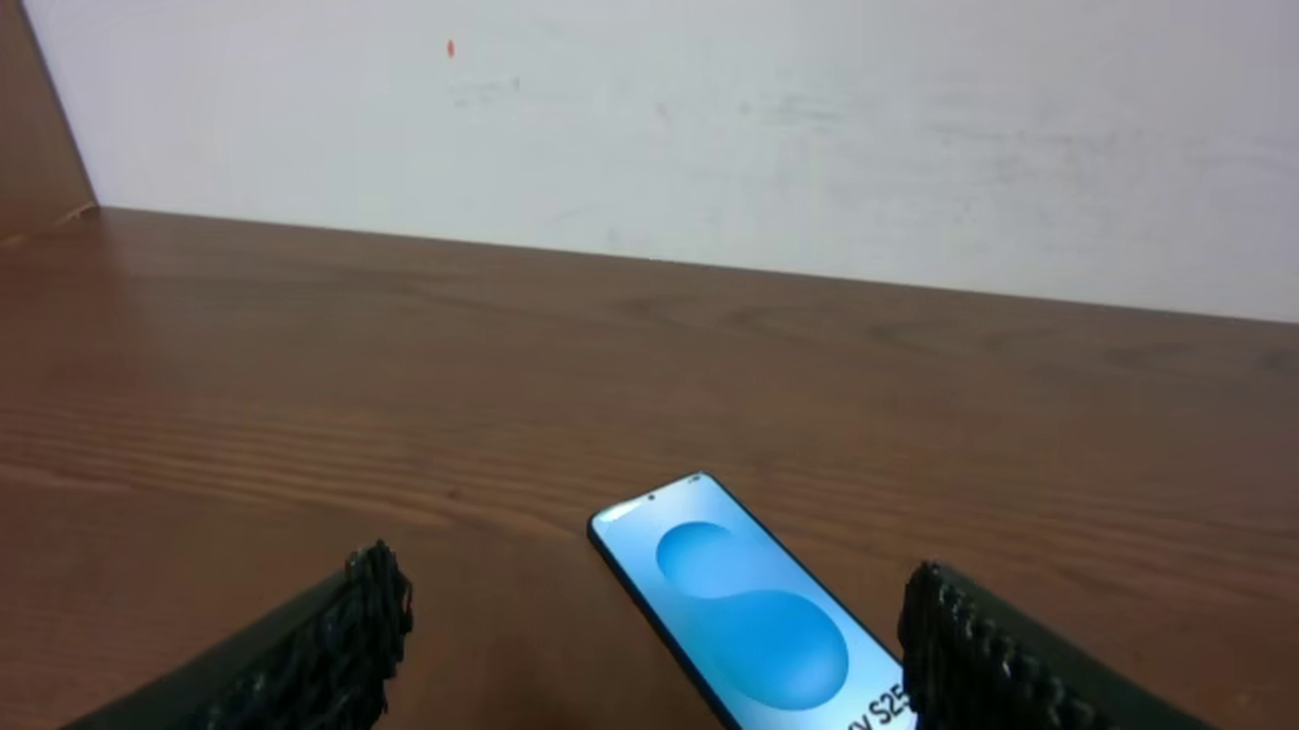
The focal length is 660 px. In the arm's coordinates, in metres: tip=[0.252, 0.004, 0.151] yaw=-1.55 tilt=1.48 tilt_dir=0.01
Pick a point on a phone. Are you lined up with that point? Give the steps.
Phone: pixel (786, 666)
Spot straight below the gripper: below the picture
Gap right in the picture ≈ 0.066 m
Gap up in the picture ≈ 0.097 m
Picture right, in the arm's axes = (cos(yaw), sin(yaw)) = (cos(-1.55), sin(-1.55)) = (0.021, -1.000)
Picture up, in the arm's axes = (-sin(yaw), cos(yaw)) = (1.000, 0.021)
Move = gap right × picture right + gap up × picture up = 0.066 × (0.021, -1.000) + 0.097 × (1.000, 0.021) = (0.098, -0.064) m
New position = tip + move = (0.252, 0.004) + (0.098, -0.064) = (0.350, -0.060) m
Distance to move = √(0.098² + (-0.064)²) = 0.117 m
Lined up (within 0.02 m)? 0.117 ≥ 0.02, so no
